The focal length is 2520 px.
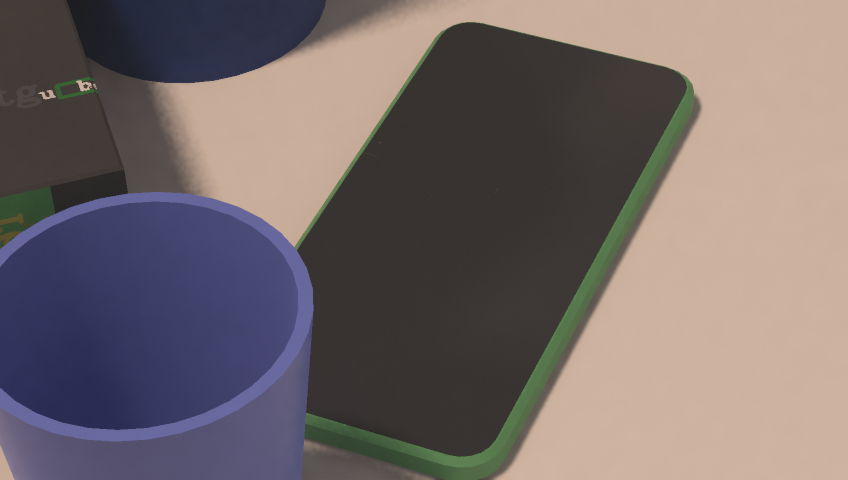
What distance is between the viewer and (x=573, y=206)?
0.64m

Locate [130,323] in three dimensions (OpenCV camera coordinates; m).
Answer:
(-0.063, 0.018, 0.545)

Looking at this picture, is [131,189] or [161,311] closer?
[161,311]

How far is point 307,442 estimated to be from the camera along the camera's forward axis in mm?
598

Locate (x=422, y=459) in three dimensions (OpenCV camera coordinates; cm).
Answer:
(0.0, 5.1, 58.5)

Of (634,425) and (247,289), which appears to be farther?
(634,425)

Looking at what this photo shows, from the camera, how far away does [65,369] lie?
1.777 ft

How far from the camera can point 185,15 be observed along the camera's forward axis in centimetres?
68.2

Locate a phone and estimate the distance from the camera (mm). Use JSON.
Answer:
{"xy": [476, 241], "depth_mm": 635}

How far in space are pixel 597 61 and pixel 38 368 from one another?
21.3cm

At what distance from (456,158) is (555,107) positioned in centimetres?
3.3

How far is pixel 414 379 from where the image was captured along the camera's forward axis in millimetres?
601

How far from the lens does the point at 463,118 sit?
0.67m

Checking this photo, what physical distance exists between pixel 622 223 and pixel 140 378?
14.6 centimetres

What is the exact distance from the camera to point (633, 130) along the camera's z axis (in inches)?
26.13

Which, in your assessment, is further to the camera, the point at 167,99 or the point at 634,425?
the point at 167,99

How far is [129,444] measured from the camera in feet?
1.57

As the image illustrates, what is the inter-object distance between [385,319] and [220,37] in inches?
4.50
